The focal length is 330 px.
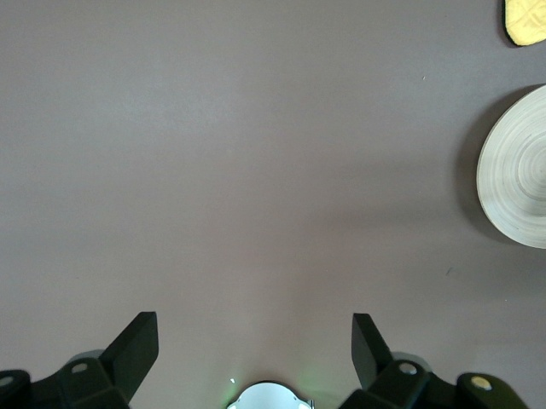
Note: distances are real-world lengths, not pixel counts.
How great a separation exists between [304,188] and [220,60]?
27.7 cm

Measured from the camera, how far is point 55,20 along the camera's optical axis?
57.7 cm

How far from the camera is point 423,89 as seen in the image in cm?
58.6

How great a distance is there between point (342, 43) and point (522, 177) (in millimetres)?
408

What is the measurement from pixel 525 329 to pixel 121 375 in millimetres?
839

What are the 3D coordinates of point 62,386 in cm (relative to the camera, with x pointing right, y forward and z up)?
(-6.3, 9.7, -5.3)

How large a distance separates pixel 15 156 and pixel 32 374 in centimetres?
49.8

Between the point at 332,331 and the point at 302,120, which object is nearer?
the point at 302,120

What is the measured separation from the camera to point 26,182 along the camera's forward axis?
64.6cm

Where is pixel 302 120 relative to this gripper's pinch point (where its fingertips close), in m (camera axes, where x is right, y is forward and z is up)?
(0.059, 0.439, 0.223)

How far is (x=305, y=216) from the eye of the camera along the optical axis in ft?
2.120

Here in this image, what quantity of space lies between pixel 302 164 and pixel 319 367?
1.469 ft

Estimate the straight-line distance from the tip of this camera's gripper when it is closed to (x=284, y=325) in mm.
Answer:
571

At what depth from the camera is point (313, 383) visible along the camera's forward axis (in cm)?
73.6

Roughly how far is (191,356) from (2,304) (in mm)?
424

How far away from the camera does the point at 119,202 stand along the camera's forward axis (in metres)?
0.650

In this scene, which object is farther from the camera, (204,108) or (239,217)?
(239,217)

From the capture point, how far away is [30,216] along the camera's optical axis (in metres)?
0.662

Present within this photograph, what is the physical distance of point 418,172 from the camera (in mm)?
621

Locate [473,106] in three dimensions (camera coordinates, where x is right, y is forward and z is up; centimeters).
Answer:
(35.7, 59.1, 18.4)

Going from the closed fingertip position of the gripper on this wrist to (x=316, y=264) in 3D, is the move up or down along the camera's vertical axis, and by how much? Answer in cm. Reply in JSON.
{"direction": "down", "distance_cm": 5.2}

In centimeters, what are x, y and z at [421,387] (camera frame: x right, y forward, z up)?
(4.3, 9.6, -5.3)

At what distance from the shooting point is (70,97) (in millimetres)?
606

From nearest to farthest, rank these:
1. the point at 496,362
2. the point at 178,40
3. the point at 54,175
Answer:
the point at 178,40 → the point at 54,175 → the point at 496,362

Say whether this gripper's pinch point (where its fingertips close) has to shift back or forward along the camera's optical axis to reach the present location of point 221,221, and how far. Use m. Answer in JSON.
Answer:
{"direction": "forward", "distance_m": 0.489}

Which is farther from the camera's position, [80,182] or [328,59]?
[80,182]

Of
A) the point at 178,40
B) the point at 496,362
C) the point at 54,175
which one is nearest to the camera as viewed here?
the point at 178,40
